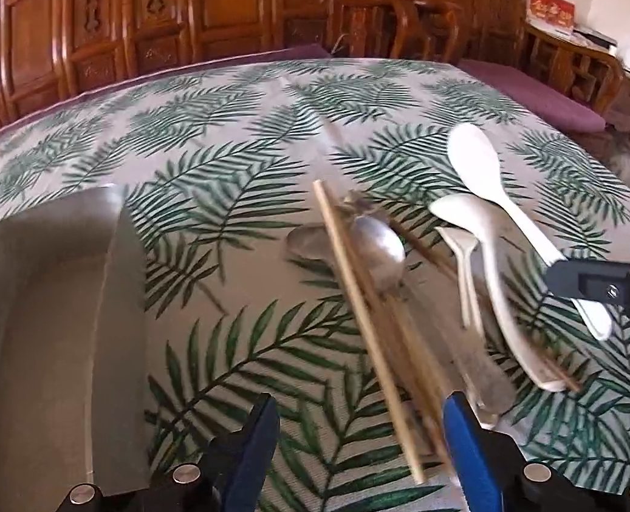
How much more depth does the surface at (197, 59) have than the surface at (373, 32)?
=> 251 mm.
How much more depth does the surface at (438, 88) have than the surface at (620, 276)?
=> 390 mm.
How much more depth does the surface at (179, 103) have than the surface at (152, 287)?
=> 237 mm.
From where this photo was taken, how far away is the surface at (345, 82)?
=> 501 mm.
